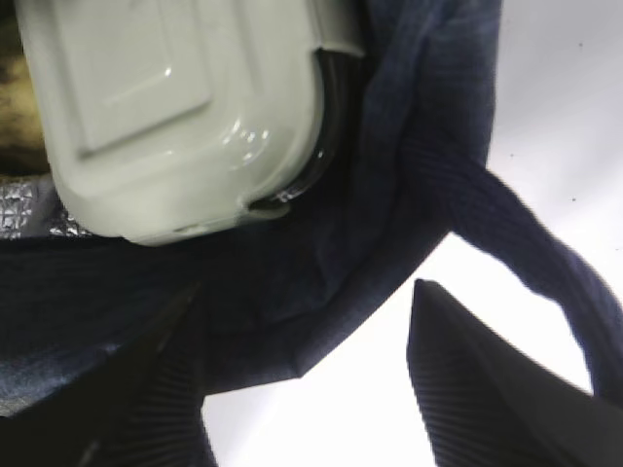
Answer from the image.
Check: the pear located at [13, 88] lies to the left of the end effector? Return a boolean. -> true
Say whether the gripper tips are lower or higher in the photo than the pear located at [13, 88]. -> lower
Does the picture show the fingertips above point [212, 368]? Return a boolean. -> true
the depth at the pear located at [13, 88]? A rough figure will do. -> 0.17m
